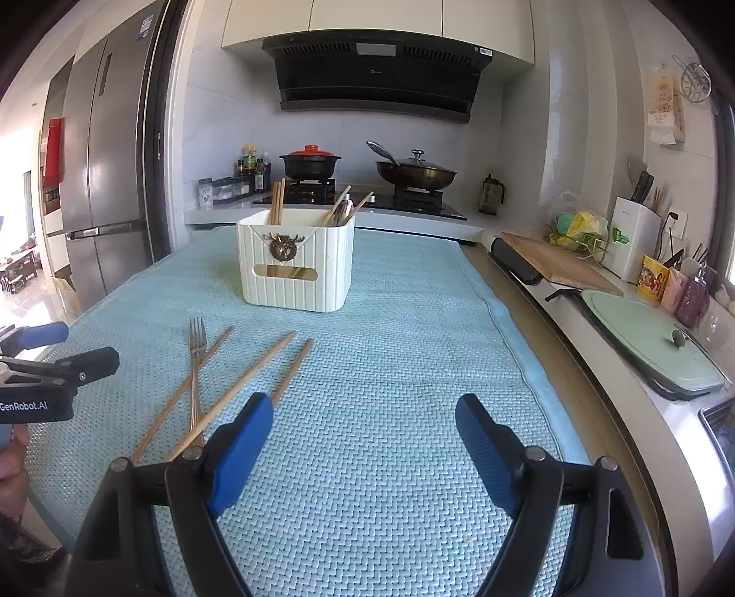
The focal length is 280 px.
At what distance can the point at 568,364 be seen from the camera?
332 mm

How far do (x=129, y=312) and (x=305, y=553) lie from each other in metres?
0.453

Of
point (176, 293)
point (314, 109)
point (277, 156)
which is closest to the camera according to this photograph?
point (176, 293)

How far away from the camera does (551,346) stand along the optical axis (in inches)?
14.56

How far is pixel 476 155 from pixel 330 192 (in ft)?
2.457

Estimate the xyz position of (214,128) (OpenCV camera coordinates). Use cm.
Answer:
(-61.1, -78.1, 85.0)

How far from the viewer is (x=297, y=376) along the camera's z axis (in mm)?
291

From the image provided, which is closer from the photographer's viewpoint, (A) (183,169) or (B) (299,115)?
(A) (183,169)

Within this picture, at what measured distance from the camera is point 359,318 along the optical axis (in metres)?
0.397

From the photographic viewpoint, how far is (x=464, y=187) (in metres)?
1.228

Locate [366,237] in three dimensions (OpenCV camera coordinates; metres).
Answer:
(0.009, -0.221, 0.757)

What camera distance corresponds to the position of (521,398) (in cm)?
27.5

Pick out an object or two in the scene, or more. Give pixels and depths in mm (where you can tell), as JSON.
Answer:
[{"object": "green lidded pan", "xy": [653, 340]}, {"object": "fork", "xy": [196, 349], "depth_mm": 305}, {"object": "cutting board", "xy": [556, 267], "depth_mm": 459}, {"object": "knife block", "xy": [636, 239]}]

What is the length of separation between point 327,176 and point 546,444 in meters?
1.110

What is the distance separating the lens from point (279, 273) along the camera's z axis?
0.380m

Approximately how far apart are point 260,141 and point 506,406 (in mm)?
1509

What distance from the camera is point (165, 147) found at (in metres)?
0.633
